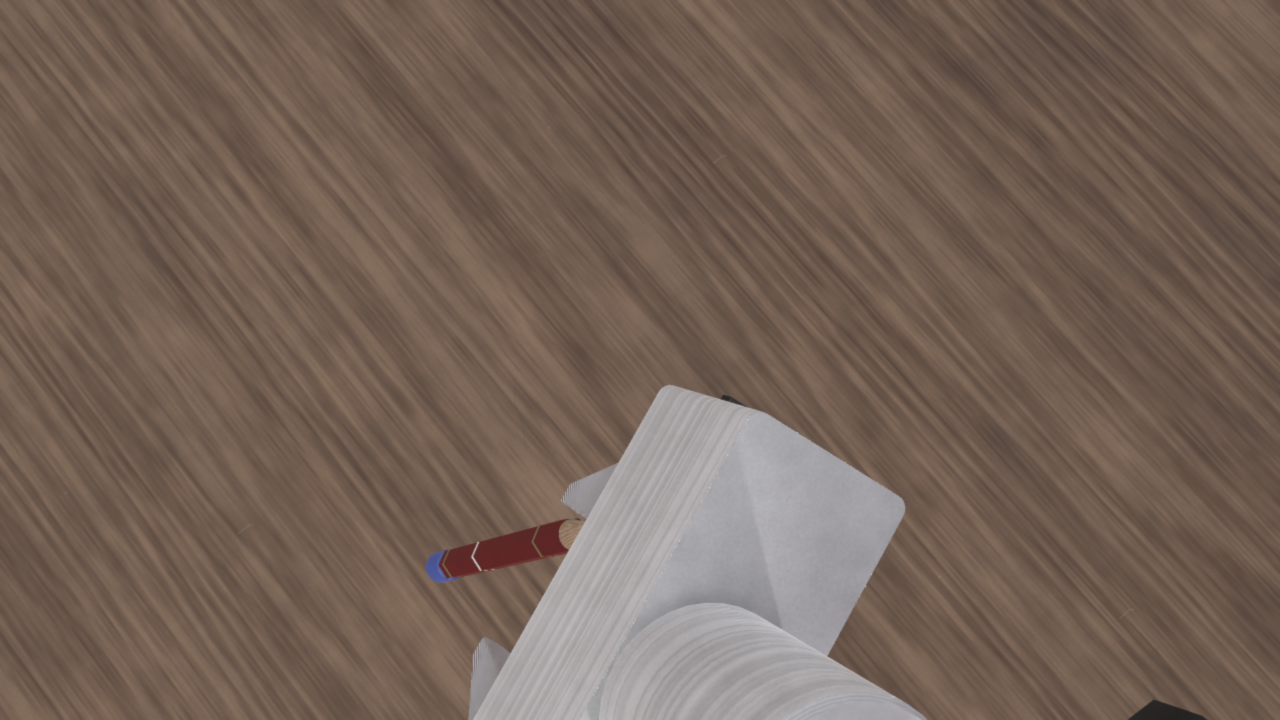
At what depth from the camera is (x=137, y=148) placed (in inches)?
32.83

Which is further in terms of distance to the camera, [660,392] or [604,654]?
[660,392]

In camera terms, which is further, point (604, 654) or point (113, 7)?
point (113, 7)

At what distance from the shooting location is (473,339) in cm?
80.7

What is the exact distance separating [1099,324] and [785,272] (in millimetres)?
168

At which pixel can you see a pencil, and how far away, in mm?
[504,551], 460 mm

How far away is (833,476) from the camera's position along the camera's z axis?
0.33 meters

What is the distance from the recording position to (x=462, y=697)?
0.76 m

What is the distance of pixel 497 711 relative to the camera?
1.163 ft

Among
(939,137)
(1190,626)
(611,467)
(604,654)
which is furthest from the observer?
(939,137)

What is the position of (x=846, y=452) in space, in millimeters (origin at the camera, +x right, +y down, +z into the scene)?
(107, 48, 793)

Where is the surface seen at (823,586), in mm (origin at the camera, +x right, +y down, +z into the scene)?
(40, 49, 334)

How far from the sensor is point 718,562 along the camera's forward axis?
1.065 feet

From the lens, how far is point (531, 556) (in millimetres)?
448

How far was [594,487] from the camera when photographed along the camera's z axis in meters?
0.41

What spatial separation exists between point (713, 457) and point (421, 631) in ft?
1.55

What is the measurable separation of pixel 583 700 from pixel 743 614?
0.04 meters
